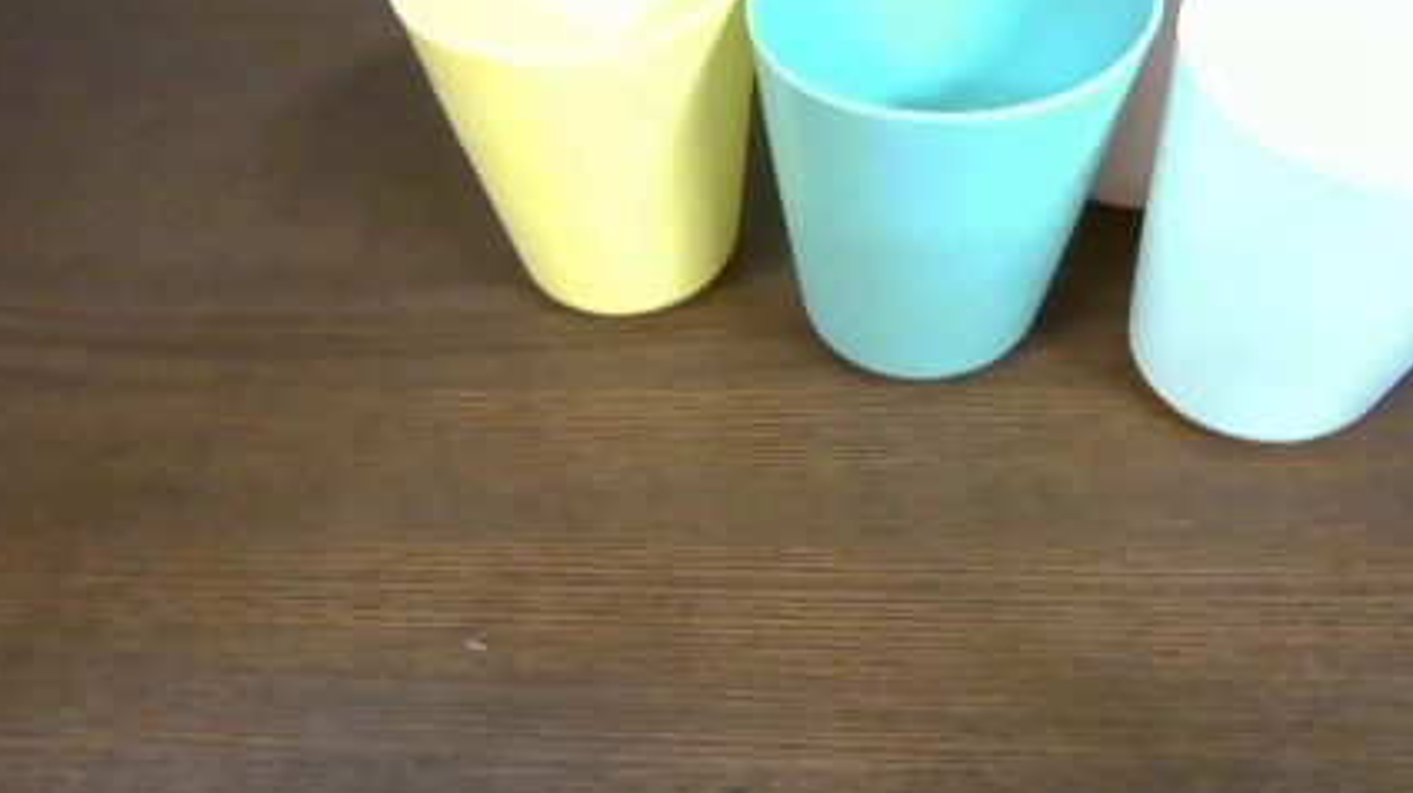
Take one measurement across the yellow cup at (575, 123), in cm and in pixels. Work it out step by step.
Actual size ~ 6.4 cm
Endpoints: (451, 123), (748, 123)
Size in the image = 748 - 451 = 297 px
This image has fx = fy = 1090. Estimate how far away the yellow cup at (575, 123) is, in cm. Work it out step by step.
Depth = focal length * actual size / size in the image = 1090 * 6.4 / 297 = 23.5 cm
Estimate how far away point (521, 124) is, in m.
0.221
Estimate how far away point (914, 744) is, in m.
0.215
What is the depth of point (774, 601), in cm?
23.4
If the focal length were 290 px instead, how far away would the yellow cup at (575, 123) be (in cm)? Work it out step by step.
Depth = focal length * actual size / size in the image = 290 * 6.4 / 297 = 6.2 cm
